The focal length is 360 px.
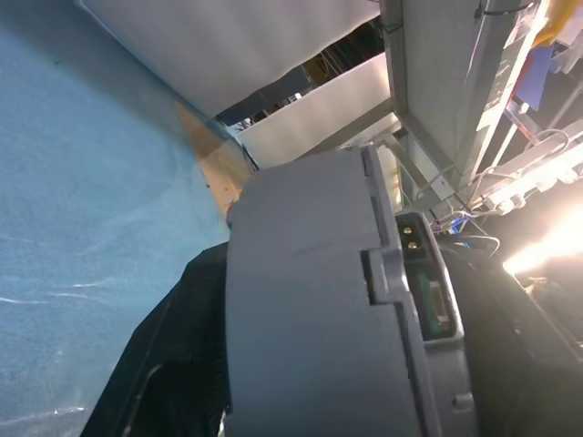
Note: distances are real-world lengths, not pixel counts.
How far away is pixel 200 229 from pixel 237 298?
15.17 inches

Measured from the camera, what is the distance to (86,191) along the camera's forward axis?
0.916 feet

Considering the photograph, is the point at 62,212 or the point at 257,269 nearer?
the point at 257,269

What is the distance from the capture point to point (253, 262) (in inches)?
2.64

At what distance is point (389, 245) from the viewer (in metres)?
0.066

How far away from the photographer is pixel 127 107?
456mm

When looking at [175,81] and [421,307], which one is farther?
[175,81]

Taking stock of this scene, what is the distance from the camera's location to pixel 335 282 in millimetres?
63

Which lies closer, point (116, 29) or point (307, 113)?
point (116, 29)

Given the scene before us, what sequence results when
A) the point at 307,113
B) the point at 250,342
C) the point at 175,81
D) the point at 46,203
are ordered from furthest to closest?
1. the point at 307,113
2. the point at 175,81
3. the point at 46,203
4. the point at 250,342

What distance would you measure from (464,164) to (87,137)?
744mm

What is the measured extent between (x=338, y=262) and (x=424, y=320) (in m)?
0.018

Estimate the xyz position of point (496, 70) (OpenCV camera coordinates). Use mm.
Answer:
(258, -191, 444)

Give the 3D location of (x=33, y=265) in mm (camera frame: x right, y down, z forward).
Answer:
(-147, 25, 198)

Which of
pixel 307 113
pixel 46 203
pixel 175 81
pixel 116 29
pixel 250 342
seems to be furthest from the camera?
pixel 307 113

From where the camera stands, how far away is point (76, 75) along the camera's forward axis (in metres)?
0.380

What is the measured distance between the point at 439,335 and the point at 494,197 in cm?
115.7

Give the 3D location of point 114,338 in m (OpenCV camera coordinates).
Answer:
(-0.111, 0.073, 0.219)

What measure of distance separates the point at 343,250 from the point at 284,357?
2.1 cm

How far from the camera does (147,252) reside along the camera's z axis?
30.5 centimetres

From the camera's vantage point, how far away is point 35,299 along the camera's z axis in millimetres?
188

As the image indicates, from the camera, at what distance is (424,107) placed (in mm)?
815

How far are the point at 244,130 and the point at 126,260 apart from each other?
775mm
